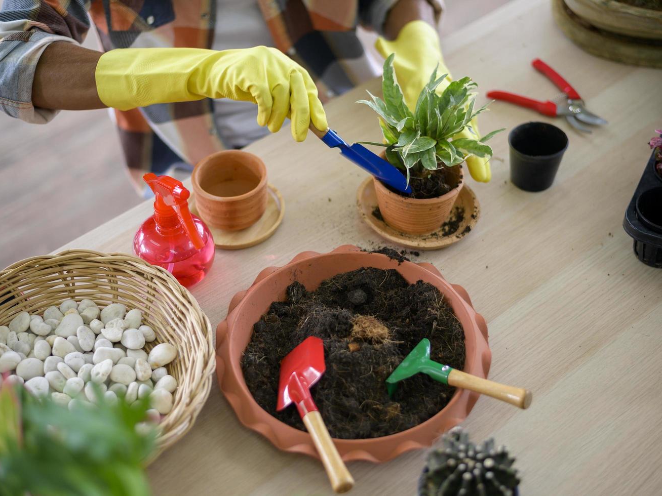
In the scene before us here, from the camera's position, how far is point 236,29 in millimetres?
1350

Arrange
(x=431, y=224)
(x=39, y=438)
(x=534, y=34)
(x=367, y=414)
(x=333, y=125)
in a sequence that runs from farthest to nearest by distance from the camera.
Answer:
(x=534, y=34) → (x=333, y=125) → (x=431, y=224) → (x=367, y=414) → (x=39, y=438)

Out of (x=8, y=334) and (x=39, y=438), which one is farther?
(x=8, y=334)

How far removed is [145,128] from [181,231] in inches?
22.9

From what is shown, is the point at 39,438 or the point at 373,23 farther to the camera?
the point at 373,23

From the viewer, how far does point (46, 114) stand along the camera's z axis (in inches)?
44.3

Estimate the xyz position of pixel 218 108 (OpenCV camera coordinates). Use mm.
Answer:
(-262, -325, 1426)

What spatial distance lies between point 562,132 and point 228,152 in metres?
0.59

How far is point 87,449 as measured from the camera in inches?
18.9

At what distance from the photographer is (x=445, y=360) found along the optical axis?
32.8 inches

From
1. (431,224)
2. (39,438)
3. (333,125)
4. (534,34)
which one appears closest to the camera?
(39,438)

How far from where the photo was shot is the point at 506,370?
87cm

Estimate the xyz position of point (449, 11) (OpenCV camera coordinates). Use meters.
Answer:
(0.50, -1.00, 2.59)

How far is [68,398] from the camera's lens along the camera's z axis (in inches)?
30.5

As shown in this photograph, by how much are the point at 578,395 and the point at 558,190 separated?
42 centimetres

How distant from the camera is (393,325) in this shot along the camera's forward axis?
2.88 feet

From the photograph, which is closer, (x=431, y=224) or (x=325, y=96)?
(x=431, y=224)

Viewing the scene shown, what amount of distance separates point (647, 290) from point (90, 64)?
99 centimetres

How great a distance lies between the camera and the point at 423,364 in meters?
0.80

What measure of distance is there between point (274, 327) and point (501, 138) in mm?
620

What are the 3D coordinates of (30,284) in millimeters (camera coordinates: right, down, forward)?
(-434, 53, 888)

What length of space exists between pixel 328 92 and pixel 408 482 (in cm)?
103

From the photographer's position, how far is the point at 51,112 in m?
1.14
